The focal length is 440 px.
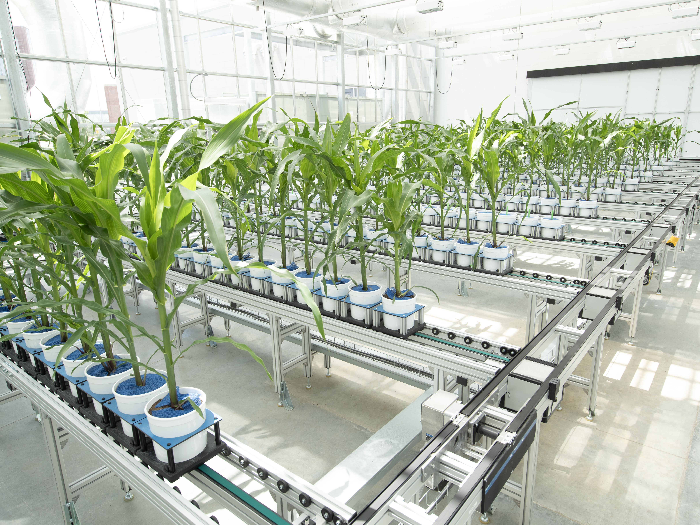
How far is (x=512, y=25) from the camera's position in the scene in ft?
28.6

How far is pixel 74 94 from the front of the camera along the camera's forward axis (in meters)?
5.43

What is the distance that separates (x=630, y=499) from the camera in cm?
167

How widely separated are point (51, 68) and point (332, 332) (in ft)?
17.6

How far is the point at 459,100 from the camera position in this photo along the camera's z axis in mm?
12223

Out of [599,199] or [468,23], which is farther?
[468,23]

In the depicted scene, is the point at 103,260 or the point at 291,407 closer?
the point at 291,407

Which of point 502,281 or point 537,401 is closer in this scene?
point 537,401

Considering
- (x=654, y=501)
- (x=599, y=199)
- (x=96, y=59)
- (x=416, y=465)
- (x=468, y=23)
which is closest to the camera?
(x=416, y=465)

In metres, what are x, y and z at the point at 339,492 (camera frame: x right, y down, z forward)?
(-0.03, 0.70, 1.32)

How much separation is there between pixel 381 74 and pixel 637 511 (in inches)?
406

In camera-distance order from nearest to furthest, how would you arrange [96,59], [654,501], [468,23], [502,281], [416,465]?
[416,465] → [654,501] → [502,281] → [96,59] → [468,23]

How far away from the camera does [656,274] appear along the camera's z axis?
12.6 feet

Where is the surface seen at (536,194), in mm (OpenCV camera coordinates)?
(2201, -804, 5112)

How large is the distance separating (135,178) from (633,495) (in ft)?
9.25

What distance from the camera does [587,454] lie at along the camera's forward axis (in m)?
1.91

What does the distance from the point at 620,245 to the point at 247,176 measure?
2.32m

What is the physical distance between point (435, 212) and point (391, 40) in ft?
24.2

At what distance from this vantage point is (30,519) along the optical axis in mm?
1747

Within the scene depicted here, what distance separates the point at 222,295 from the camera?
2.32 m

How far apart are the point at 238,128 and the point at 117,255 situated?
1.45ft

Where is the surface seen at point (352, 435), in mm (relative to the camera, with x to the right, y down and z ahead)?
(11, 871, 2188)

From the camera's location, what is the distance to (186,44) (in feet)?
22.0
